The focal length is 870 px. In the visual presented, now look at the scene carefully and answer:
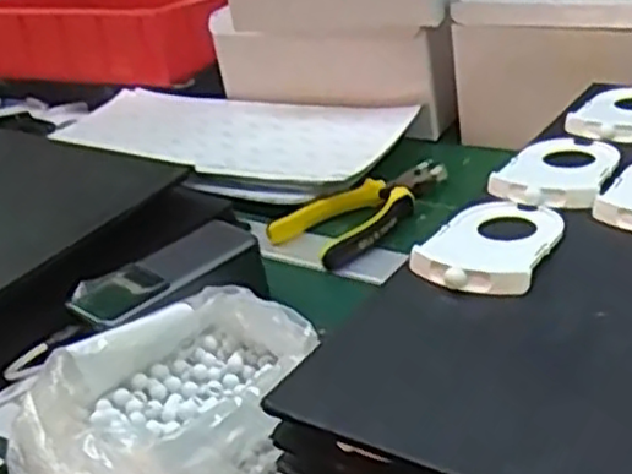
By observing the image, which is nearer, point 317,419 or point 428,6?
point 317,419

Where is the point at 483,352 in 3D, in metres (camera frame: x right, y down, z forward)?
(0.067, 0.046, 0.348)

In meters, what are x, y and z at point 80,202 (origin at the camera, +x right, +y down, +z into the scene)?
(-0.189, -0.028, 0.711)

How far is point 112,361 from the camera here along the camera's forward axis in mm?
475

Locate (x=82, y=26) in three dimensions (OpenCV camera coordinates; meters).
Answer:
(-0.262, -0.237, 0.987)

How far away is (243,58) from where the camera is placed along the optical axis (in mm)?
876

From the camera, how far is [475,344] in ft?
1.16

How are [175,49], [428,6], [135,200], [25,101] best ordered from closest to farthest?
[135,200] < [428,6] < [175,49] < [25,101]

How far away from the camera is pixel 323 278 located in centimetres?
64.8

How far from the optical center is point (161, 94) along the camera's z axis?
3.140 feet

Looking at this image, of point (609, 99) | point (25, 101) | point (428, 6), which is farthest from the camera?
point (25, 101)

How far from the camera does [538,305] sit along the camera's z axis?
37.2 centimetres

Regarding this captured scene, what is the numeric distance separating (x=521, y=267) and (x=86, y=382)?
23.3 cm

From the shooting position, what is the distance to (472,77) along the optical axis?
76.3cm

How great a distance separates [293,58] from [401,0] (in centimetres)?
14.4

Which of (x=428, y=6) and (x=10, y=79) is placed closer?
(x=428, y=6)

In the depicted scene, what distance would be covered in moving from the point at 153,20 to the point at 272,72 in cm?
15.3

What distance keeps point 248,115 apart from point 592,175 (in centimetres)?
45.9

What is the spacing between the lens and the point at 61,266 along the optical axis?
0.61m

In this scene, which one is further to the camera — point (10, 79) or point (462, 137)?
point (10, 79)

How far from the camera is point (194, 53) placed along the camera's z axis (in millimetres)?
975

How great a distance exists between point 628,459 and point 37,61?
93.6 centimetres

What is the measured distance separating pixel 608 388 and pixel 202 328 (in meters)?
0.26
